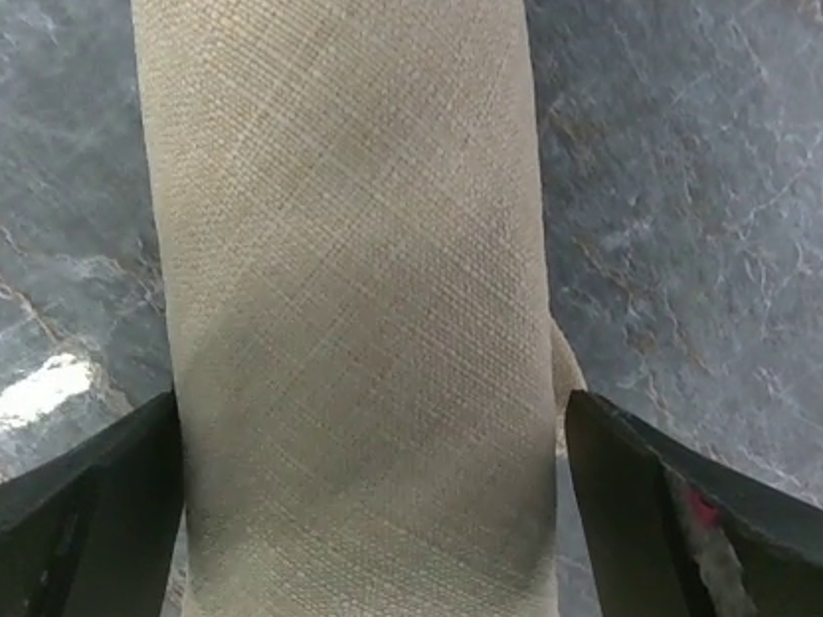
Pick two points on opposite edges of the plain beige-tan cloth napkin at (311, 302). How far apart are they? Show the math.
Real span ~ 6.0 cm
Endpoints: (169, 311), (546, 288)
Apparent span = sqrt((546 - 169)**2 + (311 - 288)**2) = 378 px
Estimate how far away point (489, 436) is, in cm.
11.9
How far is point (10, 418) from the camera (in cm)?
14.9
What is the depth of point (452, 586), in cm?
12.1
